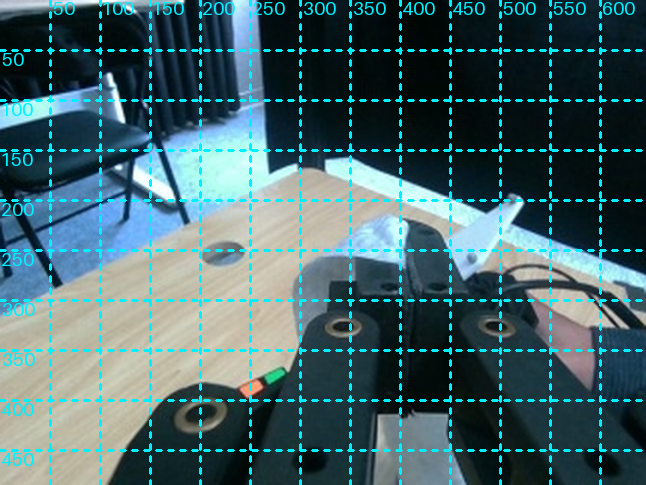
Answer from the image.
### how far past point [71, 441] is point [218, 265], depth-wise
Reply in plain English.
About 6.9 in.

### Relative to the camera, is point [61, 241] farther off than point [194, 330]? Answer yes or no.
Yes

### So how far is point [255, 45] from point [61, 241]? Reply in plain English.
Approximately 62.1 in.

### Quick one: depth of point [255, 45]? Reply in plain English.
Approximately 98.9 in.

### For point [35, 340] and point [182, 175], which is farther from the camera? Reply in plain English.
Probably point [182, 175].

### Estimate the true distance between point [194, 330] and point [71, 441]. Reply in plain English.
5.1 in

